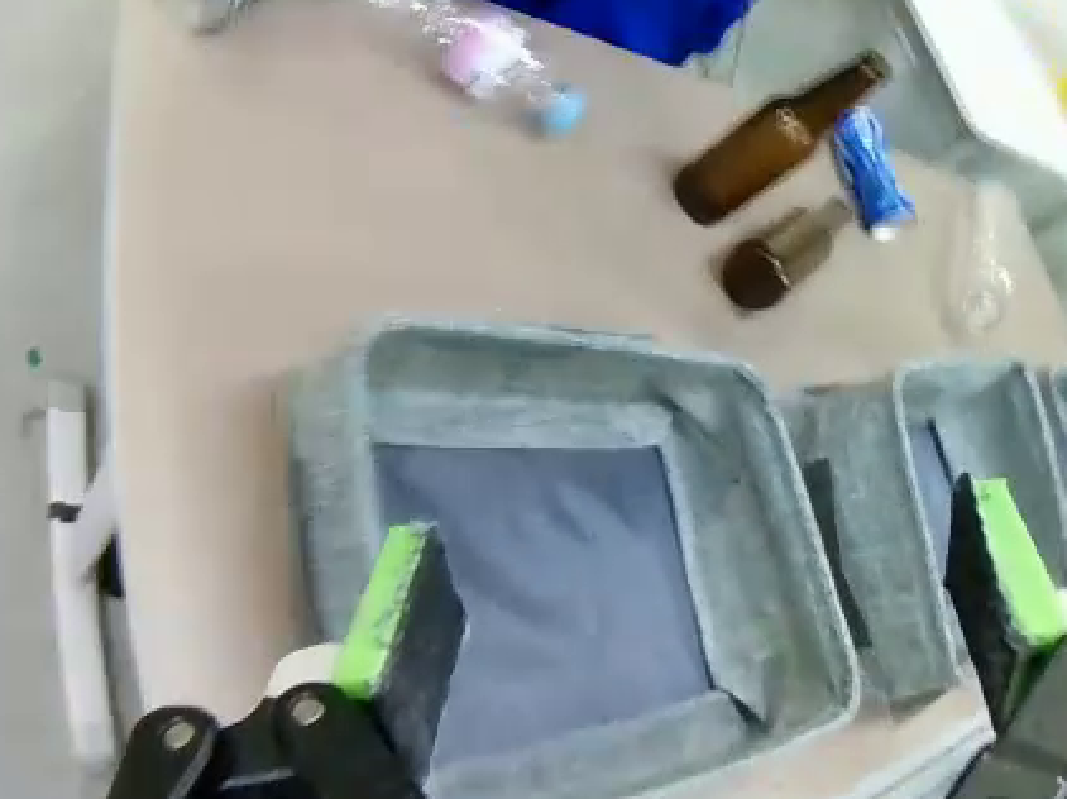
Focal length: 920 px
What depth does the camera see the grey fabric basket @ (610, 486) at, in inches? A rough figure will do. 21
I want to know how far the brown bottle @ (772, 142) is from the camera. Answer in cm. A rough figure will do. 65
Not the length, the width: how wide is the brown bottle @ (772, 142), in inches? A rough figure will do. 2
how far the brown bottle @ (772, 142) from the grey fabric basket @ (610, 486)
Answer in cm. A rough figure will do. 28
